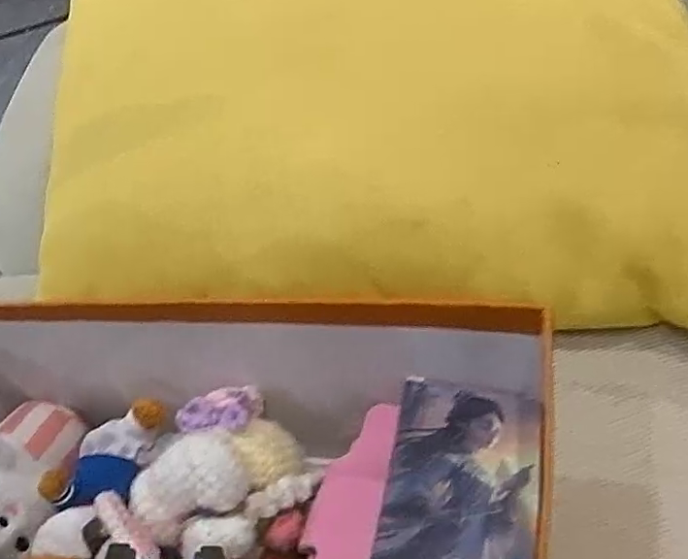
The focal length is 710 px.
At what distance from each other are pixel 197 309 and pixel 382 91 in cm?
15.7

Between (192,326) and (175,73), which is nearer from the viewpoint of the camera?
(192,326)

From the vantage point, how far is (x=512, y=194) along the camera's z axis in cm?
34.6

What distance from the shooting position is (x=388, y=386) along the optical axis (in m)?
0.292

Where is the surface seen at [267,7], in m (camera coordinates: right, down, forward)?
(-0.037, -0.156, 0.395)

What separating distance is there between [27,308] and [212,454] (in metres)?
0.113

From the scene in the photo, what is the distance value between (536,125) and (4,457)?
29.8 cm

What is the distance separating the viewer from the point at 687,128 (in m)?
0.336

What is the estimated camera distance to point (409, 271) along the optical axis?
35.7 centimetres

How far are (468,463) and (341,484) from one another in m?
0.053

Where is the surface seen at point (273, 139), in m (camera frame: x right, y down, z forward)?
(-0.035, -0.073, 0.375)

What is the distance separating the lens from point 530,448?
0.259 meters

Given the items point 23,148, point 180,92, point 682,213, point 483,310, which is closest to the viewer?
point 483,310

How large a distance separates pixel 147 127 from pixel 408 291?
174mm

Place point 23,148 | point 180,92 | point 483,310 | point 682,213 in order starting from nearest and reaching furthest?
point 483,310, point 682,213, point 180,92, point 23,148

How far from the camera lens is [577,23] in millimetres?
349

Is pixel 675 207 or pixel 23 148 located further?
pixel 23 148

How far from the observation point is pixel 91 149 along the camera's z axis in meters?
0.414

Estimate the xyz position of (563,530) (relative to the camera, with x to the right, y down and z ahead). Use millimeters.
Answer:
(106, 110, 313)

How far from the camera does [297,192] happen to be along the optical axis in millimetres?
368

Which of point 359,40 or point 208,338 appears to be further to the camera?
point 359,40

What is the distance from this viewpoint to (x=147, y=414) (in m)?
0.314

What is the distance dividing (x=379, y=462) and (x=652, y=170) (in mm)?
197
